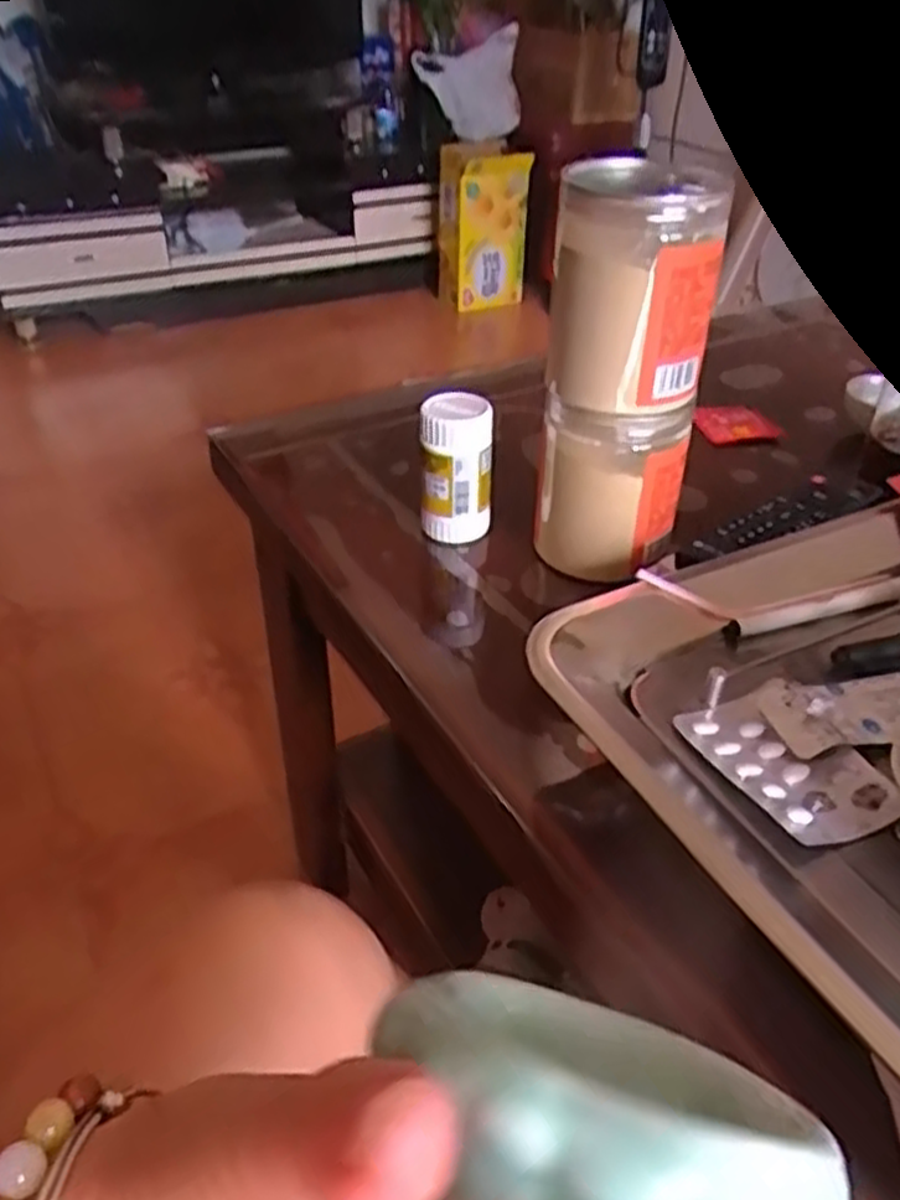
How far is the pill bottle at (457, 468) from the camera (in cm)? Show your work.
Edges: (456, 390), (456, 545)
Actual size ~ 9.7 cm
Size in the image = 545 - 390 = 155 px
Focal length ~ 910 px
Depth = focal length * actual size / size in the image = 910 * 9.7 / 155 = 56.9 cm
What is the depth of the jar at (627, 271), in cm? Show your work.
Edges: (647, 158), (614, 415)
Actual size ~ 13.5 cm
Size in the image = sqrt((647 - 614)**2 + (415 - 158)**2) = 259 px
Depth = focal length * actual size / size in the image = 910 * 13.5 / 259 = 47.4 cm
